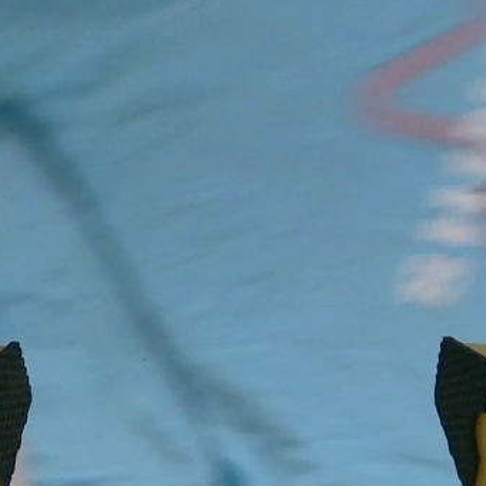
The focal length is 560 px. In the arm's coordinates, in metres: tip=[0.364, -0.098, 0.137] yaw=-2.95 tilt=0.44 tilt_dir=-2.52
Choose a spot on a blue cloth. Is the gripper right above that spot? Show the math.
Blue cloth: pixel (145, 185)
Where the gripper would land: (98, 181)
Error right in the picture: about 0.016 m
Error up in the picture: about -0.004 m
Picture right, in the arm's axes = (cos(yaw), sin(yaw)) = (cos(-2.95), sin(-2.95)) = (-0.982, -0.190)
Picture up, in the arm's axes = (-sin(yaw), cos(yaw)) = (0.190, -0.982)
Move = error right * picture right + error up * picture up = 0.016 * (-0.982, -0.190) + (-0.004) * (0.190, -0.982) = (-0.016, 0.001) m
Goal = tip + move = (0.364, -0.098) + (-0.016, 0.001) = (0.348, -0.097) m
Distance to move = sqrt((-0.016)^2 + 0.001^2) = 0.016 m
Lined up (within 0.02 m)? 0.016 < 0.02, so yes
